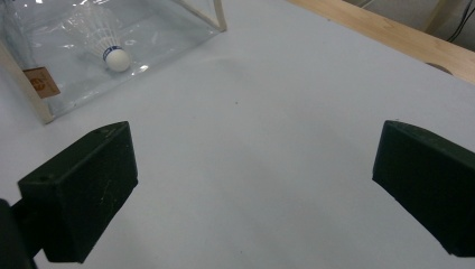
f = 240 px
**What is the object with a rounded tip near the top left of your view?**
It is a shuttlecock.

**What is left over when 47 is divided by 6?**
A remainder of 5

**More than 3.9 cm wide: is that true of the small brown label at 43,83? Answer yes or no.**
No

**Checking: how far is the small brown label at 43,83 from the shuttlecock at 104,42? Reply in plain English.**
The direct distance between the small brown label at 43,83 and the shuttlecock at 104,42 works out to 11.5 cm.

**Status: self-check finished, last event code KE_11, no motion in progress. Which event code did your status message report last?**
The last event code reported was KE_11.

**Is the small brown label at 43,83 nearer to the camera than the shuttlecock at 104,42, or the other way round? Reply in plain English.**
Looking at the shuttlecock at 104,42 and the small brown label at 43,83, what sits nearer the lens is the small brown label.

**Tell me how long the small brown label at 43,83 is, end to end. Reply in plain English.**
Measured along its longest side, the small brown label at 43,83 is about 2.8 cm.

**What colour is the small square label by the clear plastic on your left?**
The label is brown.

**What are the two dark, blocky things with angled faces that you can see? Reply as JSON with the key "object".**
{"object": "gripper fingers"}

